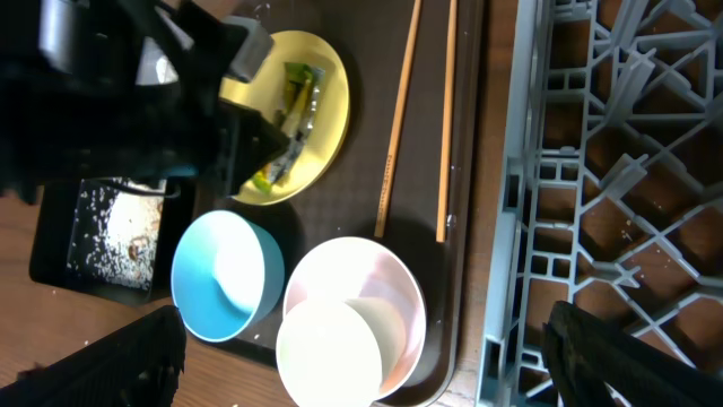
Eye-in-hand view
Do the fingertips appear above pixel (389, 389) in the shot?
yes
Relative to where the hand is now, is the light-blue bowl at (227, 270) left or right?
left
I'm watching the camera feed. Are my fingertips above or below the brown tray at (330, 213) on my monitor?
below
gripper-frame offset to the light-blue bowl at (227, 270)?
141 mm left, 158 mm down, 252 mm forward
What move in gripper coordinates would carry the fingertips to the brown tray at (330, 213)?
28 mm left, 84 mm down, 241 mm forward
